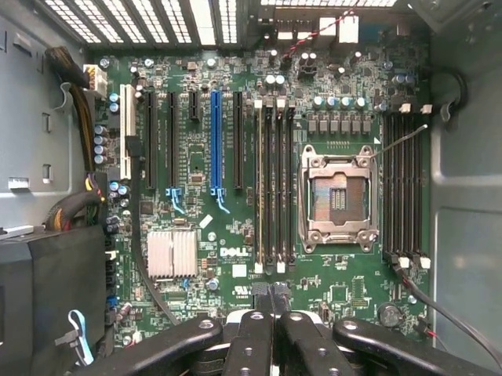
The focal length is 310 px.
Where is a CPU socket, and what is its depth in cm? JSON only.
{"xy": [337, 184], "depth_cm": 29.5}
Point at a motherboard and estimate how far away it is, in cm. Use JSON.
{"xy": [269, 186], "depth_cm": 29.5}
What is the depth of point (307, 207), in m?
0.295
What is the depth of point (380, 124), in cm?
30.0
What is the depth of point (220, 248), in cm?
29.7
